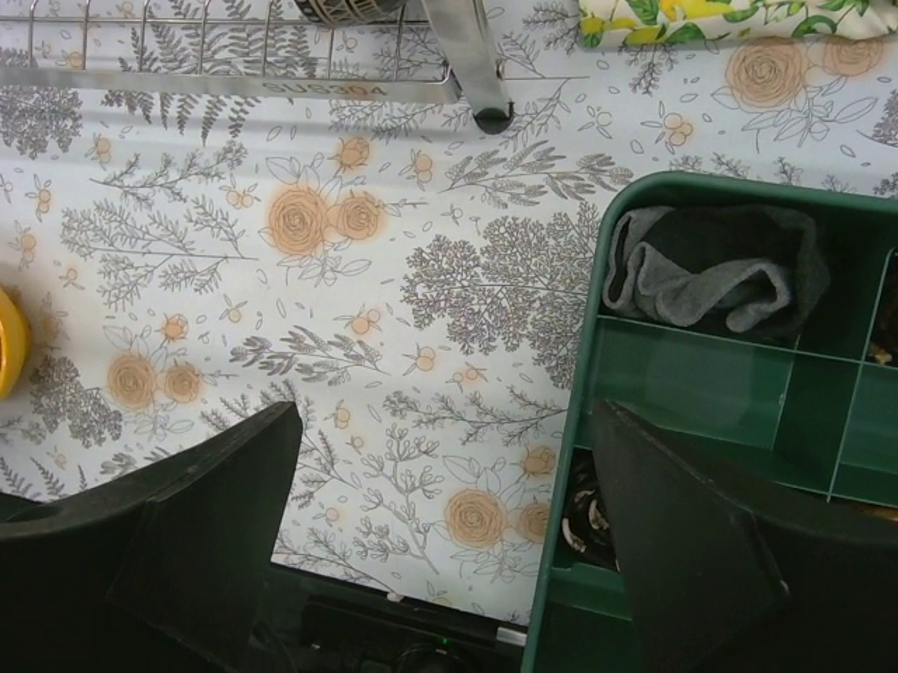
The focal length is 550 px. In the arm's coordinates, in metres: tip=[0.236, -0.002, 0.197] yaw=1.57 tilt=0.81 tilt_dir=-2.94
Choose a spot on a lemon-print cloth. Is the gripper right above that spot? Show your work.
Lemon-print cloth: pixel (609, 21)
Where the gripper would land: (512, 349)
Offset right in the image ≈ 0.051 m
Offset up in the image ≈ 0.173 m
Image right, in the arm's axes = (cos(yaw), sin(yaw)) = (cos(1.57), sin(1.57)) = (0.001, 1.000)
Image up, in the arm's axes = (-sin(yaw), cos(yaw)) = (-1.000, 0.001)
Move = offset right · image right + offset up · image up = 0.051 · (0.001, 1.000) + 0.173 · (-1.000, 0.001) = (-0.173, 0.051) m
Goal = tip + move = (0.236, -0.002) + (-0.173, 0.051) = (0.063, 0.049) m
Length of the move = √((-0.173)² + 0.051²) = 0.180 m
Lined up (within 0.02 m)? 0.180 ≥ 0.02, so no
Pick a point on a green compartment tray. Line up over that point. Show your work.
Green compartment tray: pixel (803, 414)
Where the gripper would land: (512, 349)
Offset right in the image ≈ 0.150 m
Offset up in the image ≈ -0.027 m
Image right, in the arm's axes = (cos(yaw), sin(yaw)) = (cos(1.57), sin(1.57)) = (0.001, 1.000)
Image up, in the arm's axes = (-sin(yaw), cos(yaw)) = (-1.000, 0.001)
Move = offset right · image right + offset up · image up = 0.150 · (0.001, 1.000) + (-0.027) · (-1.000, 0.001) = (0.027, 0.150) m
Goal = tip + move = (0.236, -0.002) + (0.027, 0.150) = (0.263, 0.148) m
Length of the move = √(0.027² + 0.150²) = 0.152 m
Lined up to begin with (within 0.02 m)? 0.152 ≥ 0.02, so no
